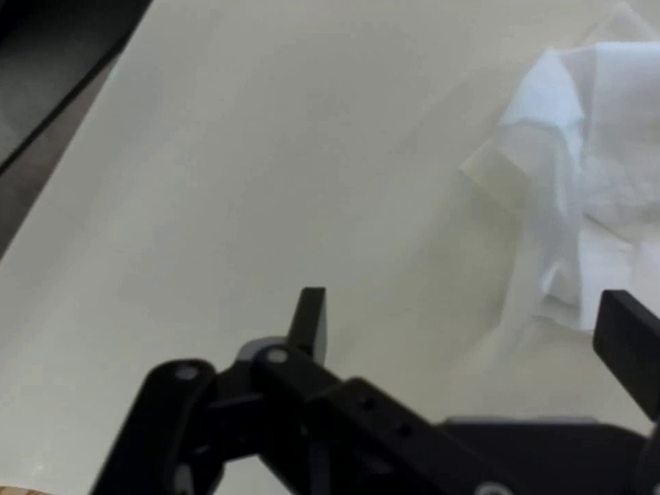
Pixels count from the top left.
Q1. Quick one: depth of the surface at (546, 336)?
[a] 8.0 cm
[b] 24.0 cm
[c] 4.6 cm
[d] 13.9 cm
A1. [b] 24.0 cm

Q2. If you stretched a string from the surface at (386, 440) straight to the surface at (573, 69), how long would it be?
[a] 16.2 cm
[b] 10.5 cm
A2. [a] 16.2 cm

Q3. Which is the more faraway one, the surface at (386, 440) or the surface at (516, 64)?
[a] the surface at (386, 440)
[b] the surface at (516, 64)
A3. [b] the surface at (516, 64)

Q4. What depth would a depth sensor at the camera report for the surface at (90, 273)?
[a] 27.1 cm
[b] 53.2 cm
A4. [a] 27.1 cm

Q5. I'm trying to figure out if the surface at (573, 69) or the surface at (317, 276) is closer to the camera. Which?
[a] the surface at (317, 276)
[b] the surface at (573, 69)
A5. [b] the surface at (573, 69)

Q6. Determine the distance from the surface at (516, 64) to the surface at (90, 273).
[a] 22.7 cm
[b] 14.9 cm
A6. [a] 22.7 cm

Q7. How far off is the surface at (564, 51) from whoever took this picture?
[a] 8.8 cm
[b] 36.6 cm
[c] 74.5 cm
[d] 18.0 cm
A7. [d] 18.0 cm

